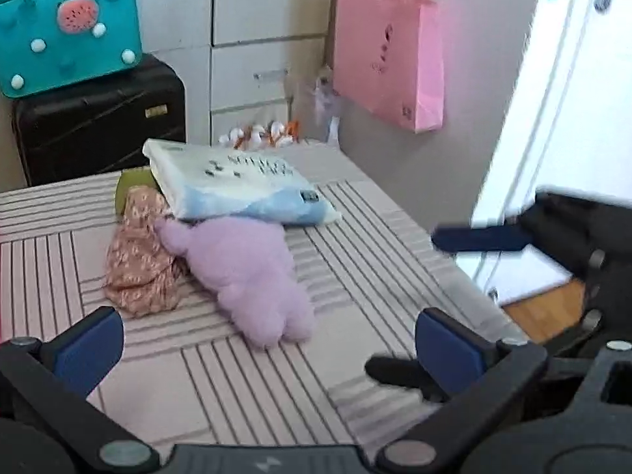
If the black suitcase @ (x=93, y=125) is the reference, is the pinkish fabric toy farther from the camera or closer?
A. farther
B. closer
B
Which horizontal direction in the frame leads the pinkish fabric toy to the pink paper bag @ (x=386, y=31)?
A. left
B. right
B
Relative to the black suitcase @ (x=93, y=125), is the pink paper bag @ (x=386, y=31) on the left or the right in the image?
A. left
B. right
B
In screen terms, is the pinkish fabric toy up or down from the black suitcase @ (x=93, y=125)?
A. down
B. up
A
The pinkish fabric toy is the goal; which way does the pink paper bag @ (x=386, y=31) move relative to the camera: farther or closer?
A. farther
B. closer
B
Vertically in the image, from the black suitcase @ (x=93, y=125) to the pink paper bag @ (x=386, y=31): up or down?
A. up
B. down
A
